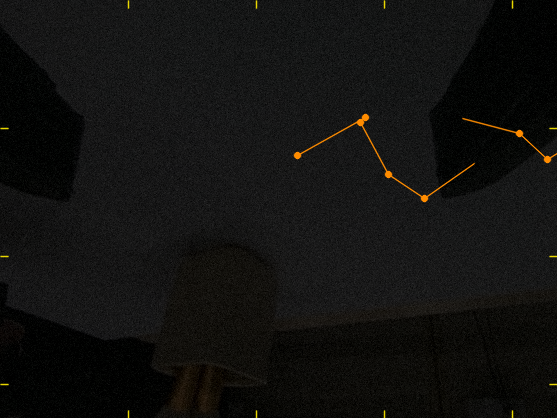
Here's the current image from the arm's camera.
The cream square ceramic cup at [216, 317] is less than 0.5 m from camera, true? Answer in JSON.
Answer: {"answer": true}
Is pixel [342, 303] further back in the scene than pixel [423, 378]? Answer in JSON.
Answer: {"answer": false}
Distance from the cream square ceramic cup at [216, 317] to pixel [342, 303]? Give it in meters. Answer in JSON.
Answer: {"answer_m": 0.190}
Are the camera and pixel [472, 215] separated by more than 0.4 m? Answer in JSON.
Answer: {"answer": false}
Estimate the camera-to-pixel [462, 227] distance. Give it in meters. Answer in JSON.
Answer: {"answer_m": 0.294}
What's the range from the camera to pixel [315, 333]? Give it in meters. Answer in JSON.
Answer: {"answer_m": 1.703}
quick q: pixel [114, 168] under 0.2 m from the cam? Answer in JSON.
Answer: {"answer": false}
